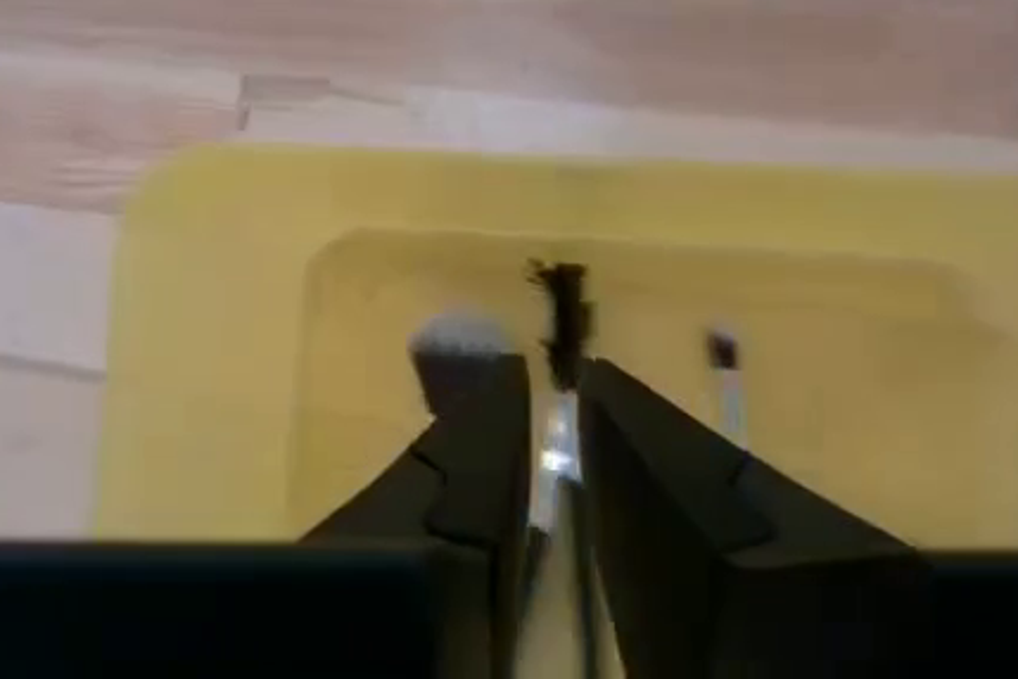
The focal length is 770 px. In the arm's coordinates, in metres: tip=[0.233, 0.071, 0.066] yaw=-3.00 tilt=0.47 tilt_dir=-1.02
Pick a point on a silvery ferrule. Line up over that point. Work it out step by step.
Silvery ferrule: at (551, 447)
Going straight down, the gripper lands at: (593, 354)
Error right in the picture ≈ -0.010 m
Error up in the picture ≈ -0.022 m
Picture right, in the arm's axes = (cos(yaw), sin(yaw)) = (cos(-3.00), sin(-3.00)) = (-0.990, -0.141)
Picture up, in the arm's axes = (-sin(yaw), cos(yaw)) = (0.141, -0.990)
Move = error right × picture right + error up × picture up = -0.010 × (-0.990, -0.141) + (-0.022) × (0.141, -0.990) = (0.007, 0.023) m
New position = tip + move = (0.233, 0.071) + (0.007, 0.023) = (0.240, 0.094) m
Distance to move = √(0.007² + 0.023²) = 0.024 m
Lined up already (within 0.02 m)? 0.024 ≥ 0.02, so no
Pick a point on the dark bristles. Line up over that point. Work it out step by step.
Dark bristles: at (558, 300)
Going straight down, the gripper lands at: (593, 354)
Error right in the picture ≈ -0.008 m
Error up in the picture ≈ 0.013 m
Picture right, in the arm's axes = (cos(yaw), sin(yaw)) = (cos(-3.00), sin(-3.00)) = (-0.990, -0.141)
Picture up, in the arm's axes = (-sin(yaw), cos(yaw)) = (0.141, -0.990)
Move = error right × picture right + error up × picture up = -0.008 × (-0.990, -0.141) + 0.013 × (0.141, -0.990) = (0.010, -0.012) m
New position = tip + move = (0.233, 0.071) + (0.010, -0.012) = (0.243, 0.059) m
Distance to move = √(0.010² + (-0.012)²) = 0.016 m
Lined up already (within 0.02 m)? 0.016 < 0.02, so yes
